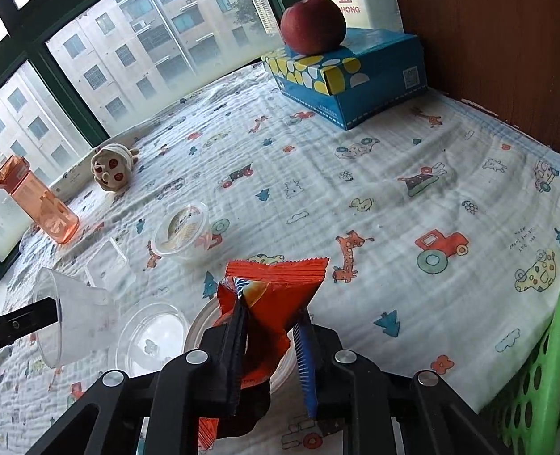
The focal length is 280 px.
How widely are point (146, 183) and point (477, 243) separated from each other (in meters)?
0.470

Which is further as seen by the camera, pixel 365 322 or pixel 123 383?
pixel 365 322

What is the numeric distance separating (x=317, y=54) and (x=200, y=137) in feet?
0.847

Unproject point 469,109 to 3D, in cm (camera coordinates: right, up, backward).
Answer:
(24.1, 15.0, -26.3)

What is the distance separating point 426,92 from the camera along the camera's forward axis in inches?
12.23

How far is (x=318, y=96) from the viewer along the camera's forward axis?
0.322 meters

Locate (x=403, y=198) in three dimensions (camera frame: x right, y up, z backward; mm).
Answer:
(107, 26, -221)

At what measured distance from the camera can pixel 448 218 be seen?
0.625 feet

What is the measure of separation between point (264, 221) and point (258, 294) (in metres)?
0.167

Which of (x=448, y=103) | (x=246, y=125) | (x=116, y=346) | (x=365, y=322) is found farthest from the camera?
(x=246, y=125)

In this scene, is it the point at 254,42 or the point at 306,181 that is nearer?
the point at 306,181

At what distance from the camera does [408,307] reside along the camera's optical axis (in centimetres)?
16.1

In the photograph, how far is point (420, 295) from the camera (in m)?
0.162

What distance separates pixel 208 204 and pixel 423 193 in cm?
23.4

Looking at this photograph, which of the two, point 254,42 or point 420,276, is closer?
point 420,276

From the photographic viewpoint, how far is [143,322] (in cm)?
23.8

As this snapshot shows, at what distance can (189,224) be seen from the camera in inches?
9.84

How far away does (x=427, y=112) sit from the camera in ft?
0.943

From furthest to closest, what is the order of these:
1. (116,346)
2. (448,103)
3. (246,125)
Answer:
1. (246,125)
2. (448,103)
3. (116,346)

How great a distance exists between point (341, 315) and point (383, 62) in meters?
0.284

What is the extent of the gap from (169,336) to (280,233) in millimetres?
138

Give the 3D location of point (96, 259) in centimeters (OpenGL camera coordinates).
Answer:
(-27.3, -4.5, -34.4)

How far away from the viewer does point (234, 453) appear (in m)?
0.133
